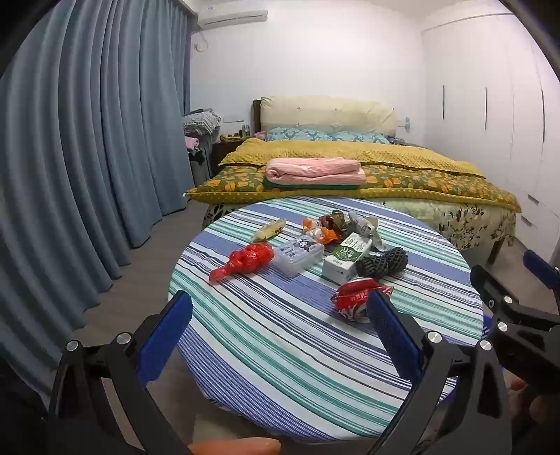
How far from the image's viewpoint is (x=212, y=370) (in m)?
0.227

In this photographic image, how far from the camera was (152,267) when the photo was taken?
3.724ft

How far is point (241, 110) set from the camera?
7.491 feet

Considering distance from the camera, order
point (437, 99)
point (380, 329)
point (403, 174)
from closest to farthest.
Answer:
1. point (380, 329)
2. point (403, 174)
3. point (437, 99)

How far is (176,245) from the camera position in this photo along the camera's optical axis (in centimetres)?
133.7

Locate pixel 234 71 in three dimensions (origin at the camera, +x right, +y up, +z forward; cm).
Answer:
(-53.5, 196.8, 199.7)

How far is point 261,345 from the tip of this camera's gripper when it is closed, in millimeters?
177

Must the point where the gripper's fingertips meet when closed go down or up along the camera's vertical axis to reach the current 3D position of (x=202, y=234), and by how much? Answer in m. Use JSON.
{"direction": "up", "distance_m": 0.035}

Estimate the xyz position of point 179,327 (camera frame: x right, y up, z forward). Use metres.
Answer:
(-0.050, -0.047, 0.092)

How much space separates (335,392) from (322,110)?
98.80 inches

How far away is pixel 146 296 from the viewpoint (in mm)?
939

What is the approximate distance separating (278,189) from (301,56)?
2317 mm

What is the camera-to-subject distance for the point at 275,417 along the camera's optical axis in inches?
6.86

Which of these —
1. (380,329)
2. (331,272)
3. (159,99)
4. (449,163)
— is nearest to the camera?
(380,329)

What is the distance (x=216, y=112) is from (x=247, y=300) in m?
2.640

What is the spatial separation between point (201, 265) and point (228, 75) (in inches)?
102.45

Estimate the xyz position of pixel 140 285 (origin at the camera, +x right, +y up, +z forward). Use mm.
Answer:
(-779, -284, 1002)

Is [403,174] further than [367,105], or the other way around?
[367,105]

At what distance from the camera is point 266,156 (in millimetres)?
1045

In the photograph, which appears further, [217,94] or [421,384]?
[217,94]

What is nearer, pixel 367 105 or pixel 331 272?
pixel 331 272

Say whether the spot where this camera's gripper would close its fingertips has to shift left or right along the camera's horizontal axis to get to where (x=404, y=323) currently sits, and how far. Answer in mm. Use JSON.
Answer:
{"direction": "right", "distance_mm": 55}

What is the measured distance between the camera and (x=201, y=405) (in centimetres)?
54.6

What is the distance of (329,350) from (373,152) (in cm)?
115.9

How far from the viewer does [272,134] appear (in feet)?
6.706

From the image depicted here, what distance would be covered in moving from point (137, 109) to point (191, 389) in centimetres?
176.7

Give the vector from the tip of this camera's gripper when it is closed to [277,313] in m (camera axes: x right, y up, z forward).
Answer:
(-0.002, -0.084, 0.181)
